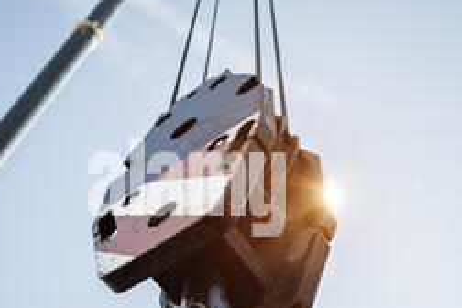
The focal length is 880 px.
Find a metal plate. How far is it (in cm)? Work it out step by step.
Location: (184, 180)
Opposite edges: (105, 279), (259, 83)
Size in pixels = sqrt((259 - 105)^2 + (279 - 83)^2) = 249 px
True size ≈ 54.4 cm
Depth = focal length * true size / size in pixels = 880 * 54.4 / 249 = 192.3 cm
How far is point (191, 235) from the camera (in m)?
1.745
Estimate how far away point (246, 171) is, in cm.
179.6
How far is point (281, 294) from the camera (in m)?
1.964
